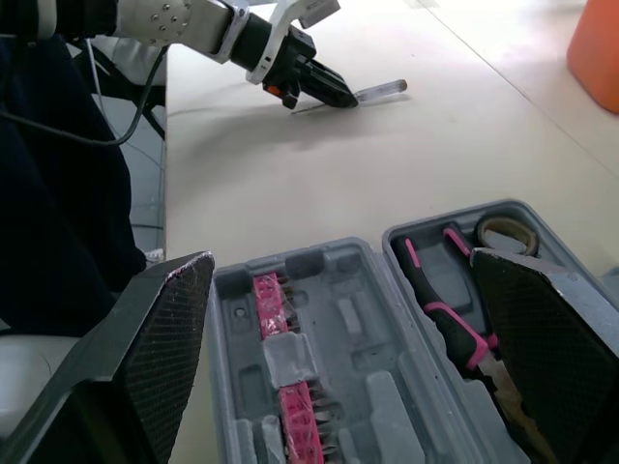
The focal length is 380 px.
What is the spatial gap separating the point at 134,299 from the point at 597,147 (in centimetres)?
42.3

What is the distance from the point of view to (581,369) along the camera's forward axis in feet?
0.20

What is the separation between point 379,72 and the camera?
0.45m

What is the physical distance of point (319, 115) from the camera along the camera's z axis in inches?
15.78

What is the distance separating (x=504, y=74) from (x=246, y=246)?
14.53 inches

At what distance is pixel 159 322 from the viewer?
0.219ft

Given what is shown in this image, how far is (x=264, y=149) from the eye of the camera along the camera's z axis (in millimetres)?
370

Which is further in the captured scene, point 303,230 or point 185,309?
point 303,230

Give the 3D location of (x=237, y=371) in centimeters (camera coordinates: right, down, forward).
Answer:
(-4.3, 8.3, 22.5)

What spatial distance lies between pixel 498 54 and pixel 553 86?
0.09 meters

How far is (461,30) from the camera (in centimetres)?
51.5

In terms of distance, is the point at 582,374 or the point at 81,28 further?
the point at 81,28

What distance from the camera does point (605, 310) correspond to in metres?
0.06

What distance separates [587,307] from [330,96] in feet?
1.20

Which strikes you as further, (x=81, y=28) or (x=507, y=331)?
(x=81, y=28)

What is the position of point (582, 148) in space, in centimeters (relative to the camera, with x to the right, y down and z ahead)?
(25.5, -7.8, 35.0)

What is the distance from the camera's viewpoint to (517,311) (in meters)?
0.08

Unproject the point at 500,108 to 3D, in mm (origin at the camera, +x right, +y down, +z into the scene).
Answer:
(201, -130, 396)

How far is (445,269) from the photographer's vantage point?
0.26m

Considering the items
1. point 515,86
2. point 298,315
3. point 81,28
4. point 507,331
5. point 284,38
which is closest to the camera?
point 507,331

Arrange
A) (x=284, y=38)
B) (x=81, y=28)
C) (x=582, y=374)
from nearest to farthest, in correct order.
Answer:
(x=582, y=374) → (x=81, y=28) → (x=284, y=38)

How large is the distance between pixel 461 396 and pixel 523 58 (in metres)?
0.44

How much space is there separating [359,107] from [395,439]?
31.9 cm
